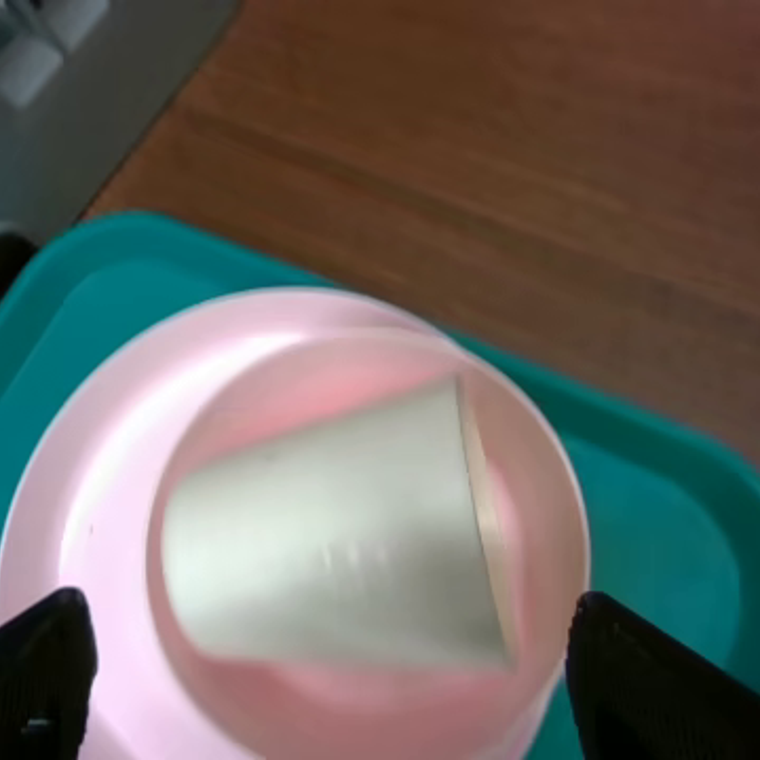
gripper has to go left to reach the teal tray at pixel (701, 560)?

no

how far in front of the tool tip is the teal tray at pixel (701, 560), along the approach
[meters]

0.10 meters

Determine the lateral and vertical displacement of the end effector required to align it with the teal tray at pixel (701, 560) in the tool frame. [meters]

0.11 meters to the right, 0.07 meters down

